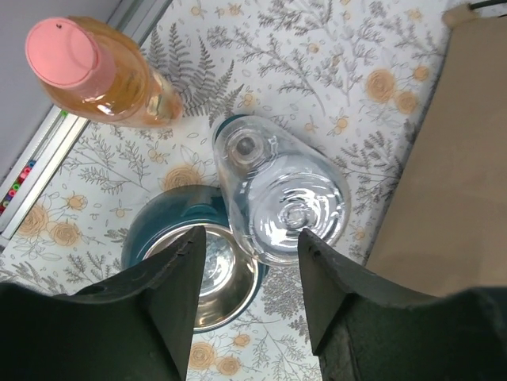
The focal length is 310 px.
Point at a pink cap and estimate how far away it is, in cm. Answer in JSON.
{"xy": [66, 57], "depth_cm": 13.9}
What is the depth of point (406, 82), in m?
0.378
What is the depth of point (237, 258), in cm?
32.7
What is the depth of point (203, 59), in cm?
33.8
